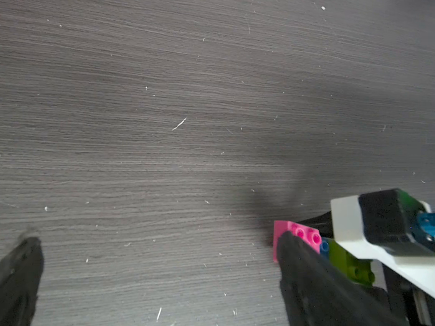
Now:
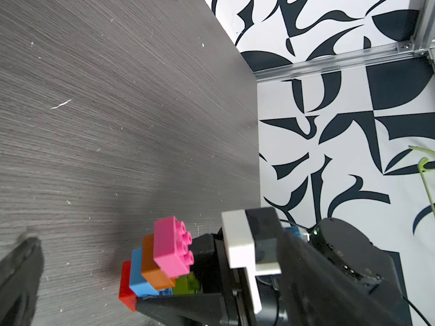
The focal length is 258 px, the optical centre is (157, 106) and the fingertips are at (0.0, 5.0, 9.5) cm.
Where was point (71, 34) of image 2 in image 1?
[173, 67]
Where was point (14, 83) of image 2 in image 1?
[142, 120]
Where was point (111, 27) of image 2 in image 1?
[205, 45]
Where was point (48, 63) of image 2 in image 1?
[161, 97]
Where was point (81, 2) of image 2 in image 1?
[173, 39]
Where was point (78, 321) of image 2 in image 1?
[245, 307]
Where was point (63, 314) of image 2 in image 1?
[227, 298]
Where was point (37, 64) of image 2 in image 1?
[154, 100]
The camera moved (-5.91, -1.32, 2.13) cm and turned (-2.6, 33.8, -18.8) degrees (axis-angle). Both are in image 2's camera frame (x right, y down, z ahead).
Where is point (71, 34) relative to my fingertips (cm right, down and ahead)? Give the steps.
In image 1: (173, 67)
Lens distortion: small
With the camera's turn undone = (173, 67) rotated by (2.6, -33.8, 18.8) degrees = (26, 29)
Shift in x = 26 - 71 = -45 px
Pixels from centre = 26 - 157 = -131 px
Depth = (focal length * move right - pixels from centre * move ahead) / shift = (258 * (-5.91) - (-131) * 2.13) / (-45) = (-1524.78 - (-279.03)) / (-45) = -1245.75 / (-45) = 27.7 cm
Right of the camera ~ -9.2 cm
Down from the camera ~ -7.2 cm
Offset = (right, down, depth) - fingertips = (-9.2, -7.2, 27.7) - (0.0, 5.0, 9.5) = (-9.2, -12.2, 18.2) cm
If I closed now, would that point be between the fingertips? no
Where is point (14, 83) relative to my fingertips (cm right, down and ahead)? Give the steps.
In image 1: (142, 120)
Lens distortion: small
With the camera's turn undone = (142, 120) rotated by (2.6, -33.8, 18.8) degrees = (-38, 73)
Shift in x = -38 - 14 = -52 px
Pixels from centre = -38 - 157 = -195 px
Depth = (focal length * move right - pixels from centre * move ahead) / shift = (258 * (-5.91) - (-195) * 2.13) / (-52) = (-1524.78 - (-415.35)) / (-52) = -1109.43 / (-52) = 21.3 cm
Right of the camera = (x - centre x) * depth / focal length = (14 - 157) * 21.3 / 258 = -11.8 cm
Down from the camera = (y - centre y) * depth / focal length = (83 - 106) * 21.3 / 258 = -1.9 cm
Offset = (right, down, depth) - fingertips = (-11.8, -1.9, 21.3) - (0.0, 5.0, 9.5) = (-11.8, -6.9, 11.8) cm
If I closed now, would that point be between the fingertips? no
